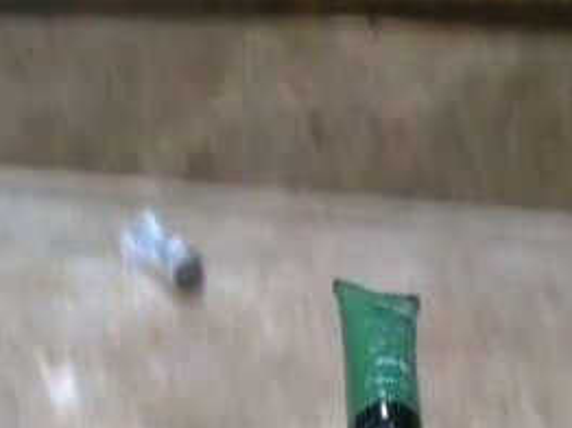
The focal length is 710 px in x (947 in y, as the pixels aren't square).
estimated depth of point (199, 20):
71.9 cm
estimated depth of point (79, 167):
79.2 cm
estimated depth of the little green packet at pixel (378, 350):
23.2 cm
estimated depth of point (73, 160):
79.4 cm
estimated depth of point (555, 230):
59.8 cm
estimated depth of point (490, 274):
53.7 cm
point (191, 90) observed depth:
73.3 cm
